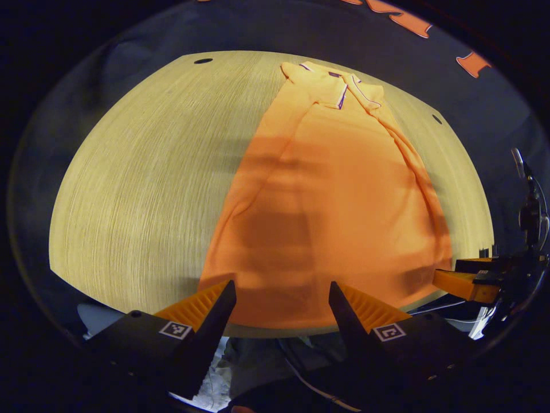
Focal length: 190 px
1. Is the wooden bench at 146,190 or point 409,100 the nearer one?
The wooden bench at 146,190.
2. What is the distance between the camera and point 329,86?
31.3 cm.
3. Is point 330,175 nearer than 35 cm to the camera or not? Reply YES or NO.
YES.
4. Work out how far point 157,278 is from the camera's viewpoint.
14.8 cm.
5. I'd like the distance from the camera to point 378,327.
6.3 cm.
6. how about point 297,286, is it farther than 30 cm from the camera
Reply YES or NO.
NO.
